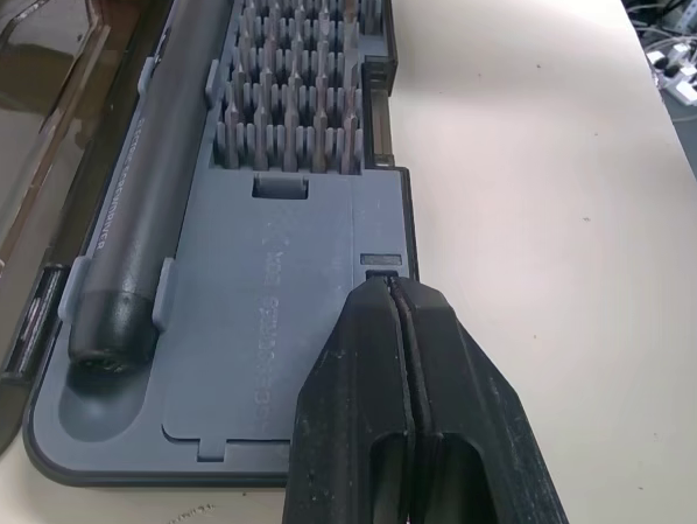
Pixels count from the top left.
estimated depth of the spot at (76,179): 4.8 inches.
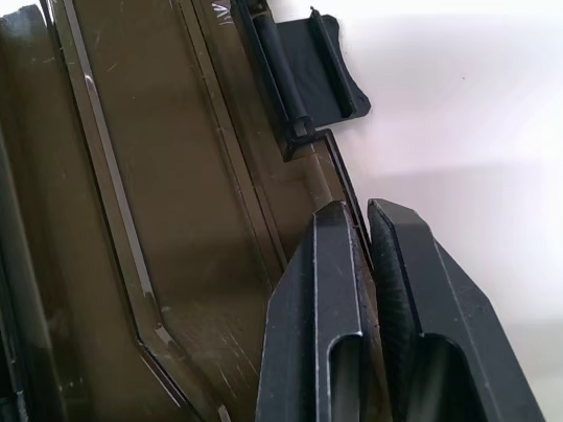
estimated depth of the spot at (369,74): 4.8 inches.
